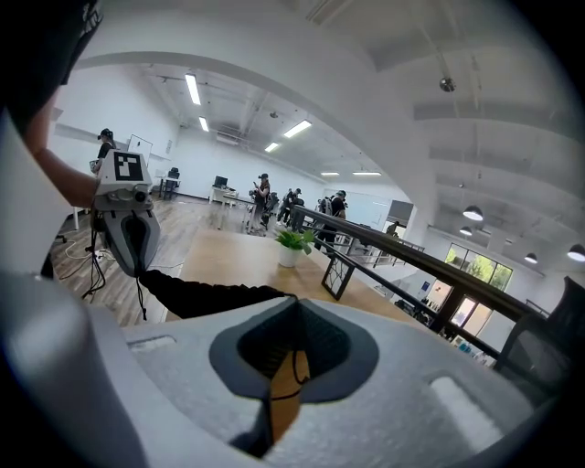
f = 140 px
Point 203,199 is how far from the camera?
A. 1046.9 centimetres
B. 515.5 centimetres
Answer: B
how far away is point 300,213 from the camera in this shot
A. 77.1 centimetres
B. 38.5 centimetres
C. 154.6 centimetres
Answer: C
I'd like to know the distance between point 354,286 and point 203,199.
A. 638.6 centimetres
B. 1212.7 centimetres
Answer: A
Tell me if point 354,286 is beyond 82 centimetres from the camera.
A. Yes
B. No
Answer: B
